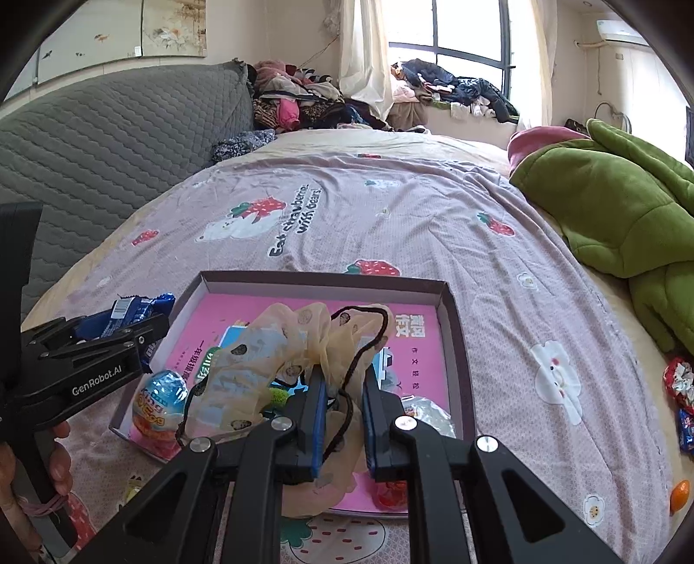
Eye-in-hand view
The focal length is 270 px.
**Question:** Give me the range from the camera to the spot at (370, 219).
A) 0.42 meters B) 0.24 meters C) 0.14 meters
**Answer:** A

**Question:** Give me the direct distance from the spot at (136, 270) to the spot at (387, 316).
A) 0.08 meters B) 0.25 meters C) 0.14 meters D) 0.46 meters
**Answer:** D

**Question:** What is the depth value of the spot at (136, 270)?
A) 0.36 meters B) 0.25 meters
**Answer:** A

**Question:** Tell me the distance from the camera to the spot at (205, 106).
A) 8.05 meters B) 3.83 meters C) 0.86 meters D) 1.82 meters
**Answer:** C

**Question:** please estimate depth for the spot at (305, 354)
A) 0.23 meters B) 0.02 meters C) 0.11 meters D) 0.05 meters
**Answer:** C

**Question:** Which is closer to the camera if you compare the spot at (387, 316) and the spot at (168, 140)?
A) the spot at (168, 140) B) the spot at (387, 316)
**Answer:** B

